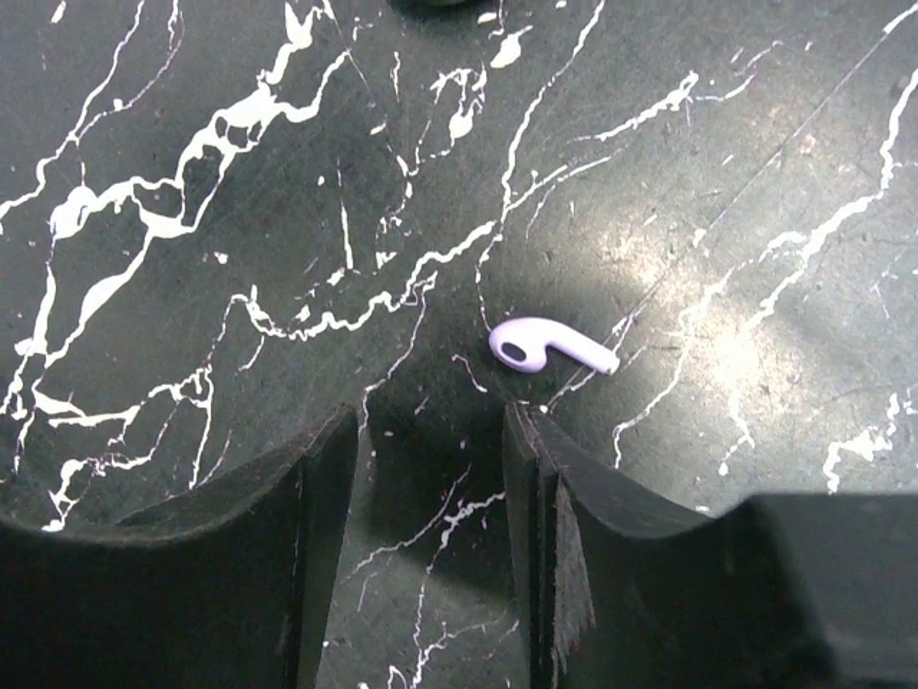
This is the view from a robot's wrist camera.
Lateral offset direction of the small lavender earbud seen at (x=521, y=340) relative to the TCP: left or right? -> right
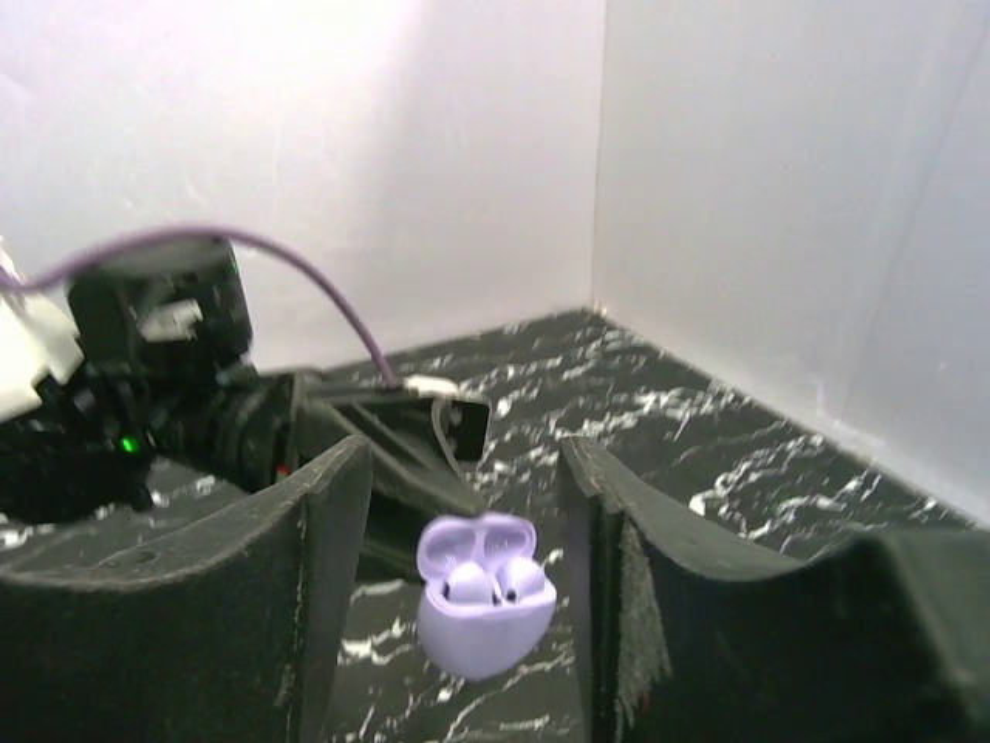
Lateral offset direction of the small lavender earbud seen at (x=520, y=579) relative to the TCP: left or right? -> right
